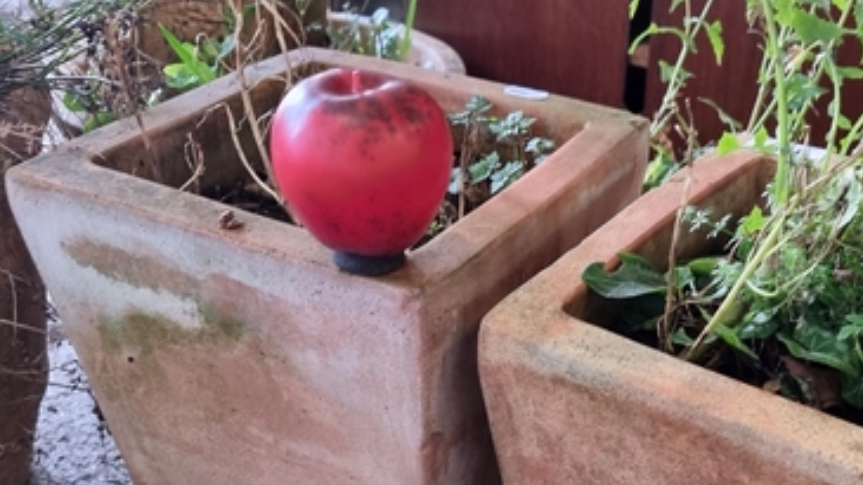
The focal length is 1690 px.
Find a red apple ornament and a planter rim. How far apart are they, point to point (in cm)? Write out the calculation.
Red apple ornament: at (362, 164), depth ≈ 99.7 cm
Planter rim: at (294, 237), depth ≈ 109.9 cm
Difference in the image plane ≈ 6.3 cm
Depth difference = 109.9 − 99.7 = 10.2 cm
Total distance = √(difference in the image plane² + depth difference²) = √(6.3² + 10.2²) = 12.0 cm
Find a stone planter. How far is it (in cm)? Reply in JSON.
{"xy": [315, 408], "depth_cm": 114.9}
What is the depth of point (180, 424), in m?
1.241
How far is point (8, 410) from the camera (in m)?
1.528
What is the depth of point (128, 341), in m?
1.206
